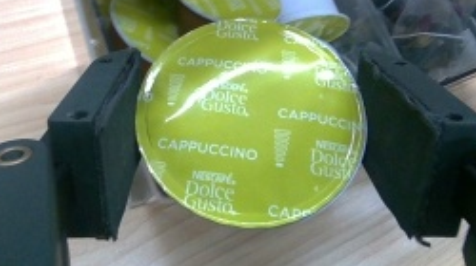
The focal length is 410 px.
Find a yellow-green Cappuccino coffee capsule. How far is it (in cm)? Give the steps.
Pixel: (252, 132)
Edges: (136, 122), (364, 122)
Size in the image = 364 − 136 = 228 px
Physical size ≈ 5.0 cm
Depth = focal length × physical size / size in the image = 410 × 5.0 / 228 = 9.0 cm
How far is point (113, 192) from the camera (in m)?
0.08
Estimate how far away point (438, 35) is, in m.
0.22
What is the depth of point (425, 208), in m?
0.07
